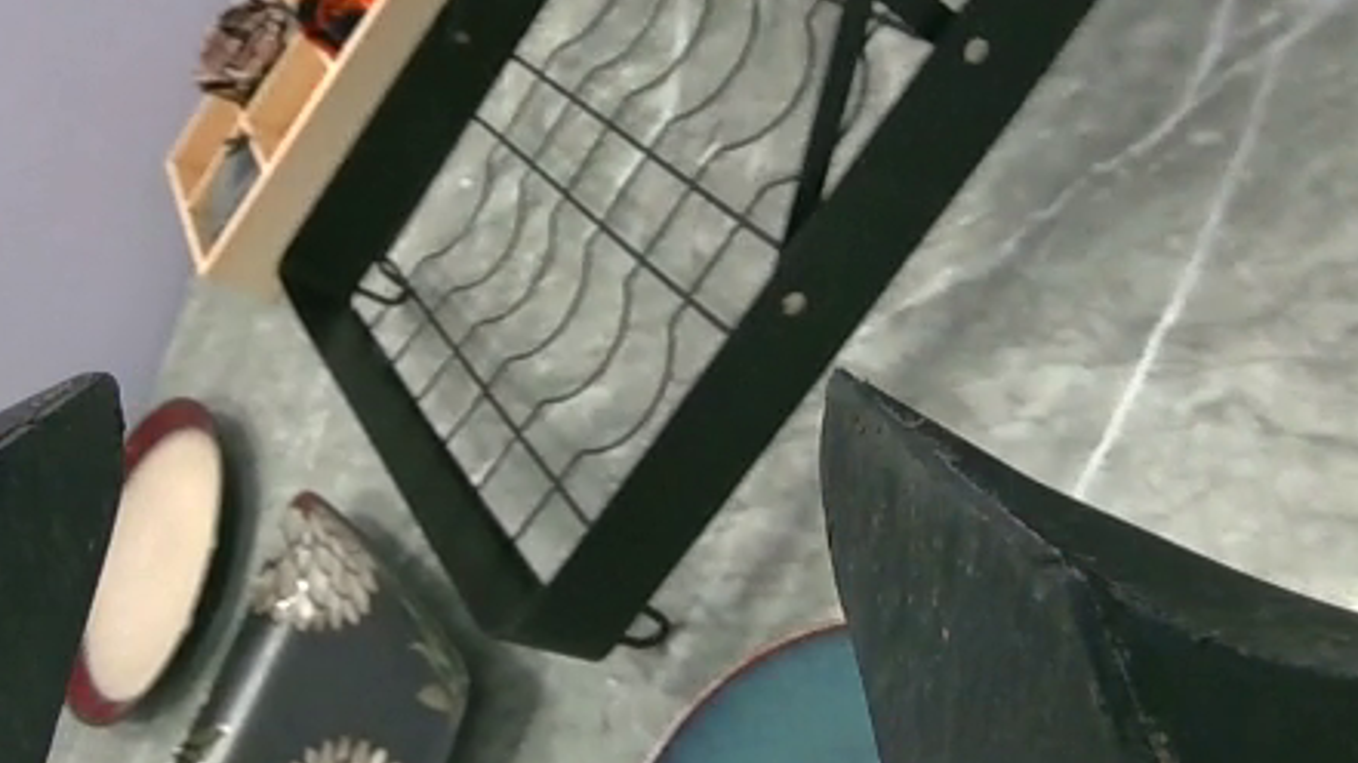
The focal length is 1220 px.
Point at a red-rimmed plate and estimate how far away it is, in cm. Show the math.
Position in the image: (164, 530)
Edge pixels: (120, 717), (192, 402)
Size in the image = √((192 - 120)² + (717 - 402)²) = 323 px
Physical size ≈ 19.2 cm
Distance = focal length · physical size / size in the image = 1220 · 19.2 / 323 = 72.5 cm
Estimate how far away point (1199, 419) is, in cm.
33.2
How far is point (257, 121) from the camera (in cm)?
78.1
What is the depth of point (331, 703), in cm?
56.1
